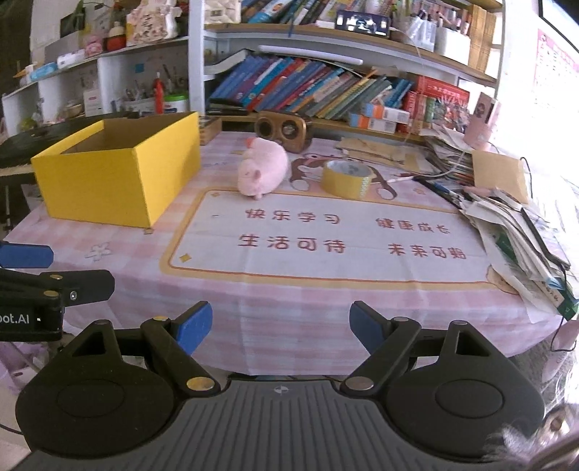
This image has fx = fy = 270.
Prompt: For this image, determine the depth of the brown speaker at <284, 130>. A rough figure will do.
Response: 23 inches

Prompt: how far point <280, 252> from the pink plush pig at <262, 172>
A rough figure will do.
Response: 5 inches

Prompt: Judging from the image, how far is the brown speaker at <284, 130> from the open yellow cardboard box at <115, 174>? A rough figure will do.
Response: 16 inches

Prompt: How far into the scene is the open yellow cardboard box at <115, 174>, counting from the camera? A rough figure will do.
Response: 11 inches

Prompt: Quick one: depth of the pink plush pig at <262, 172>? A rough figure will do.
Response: 15 inches

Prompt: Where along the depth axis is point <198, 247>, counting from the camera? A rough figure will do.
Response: 13 inches

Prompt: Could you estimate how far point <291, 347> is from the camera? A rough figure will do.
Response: 12 inches

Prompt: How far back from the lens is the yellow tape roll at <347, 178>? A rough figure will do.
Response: 17 inches

